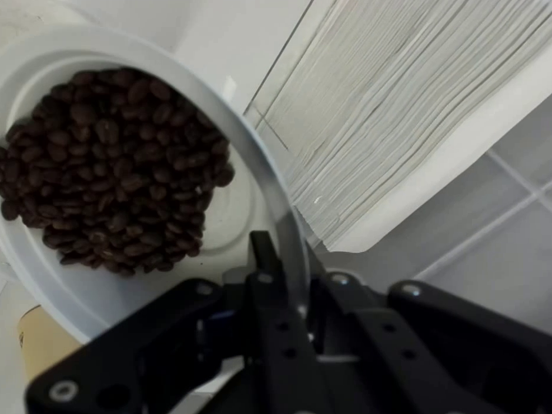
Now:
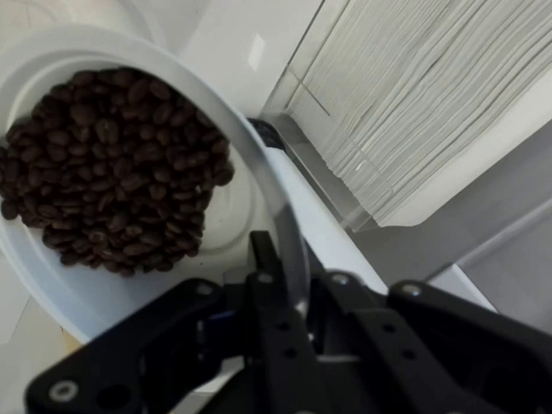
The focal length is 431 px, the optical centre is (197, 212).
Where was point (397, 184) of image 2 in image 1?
[344, 213]
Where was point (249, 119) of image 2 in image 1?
hidden
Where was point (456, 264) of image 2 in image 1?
hidden
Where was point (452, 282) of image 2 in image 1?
hidden
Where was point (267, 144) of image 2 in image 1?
hidden
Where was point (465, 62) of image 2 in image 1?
[401, 109]
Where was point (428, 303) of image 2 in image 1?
on the gripper
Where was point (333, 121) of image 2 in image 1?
[289, 154]
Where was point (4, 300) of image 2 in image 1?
out of view
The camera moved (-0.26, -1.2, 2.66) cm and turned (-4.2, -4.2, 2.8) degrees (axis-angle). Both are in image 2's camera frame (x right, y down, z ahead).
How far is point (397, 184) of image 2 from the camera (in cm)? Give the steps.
Same point in image 1: (344, 213)
Lens distortion: small
Corrected for the turn = (344, 213) rotated by (4.2, 4.2, -2.8) degrees = (380, 173)
Disparity in x = 380 - 397 = -17 px
Pixels from centre = 380 - 197 = 183 px
Depth = (focal length * move right - pixels from centre * move ahead) / disparity = (431 * (-0.26) - 183 * 2.66) / (-17) = (-112.06 - 486.78) / (-17) = -598.84 / (-17) = 35.2 cm
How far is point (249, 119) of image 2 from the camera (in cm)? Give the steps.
Same point in image 1: hidden, so can't triangulate
Depth ~ 42.3 cm
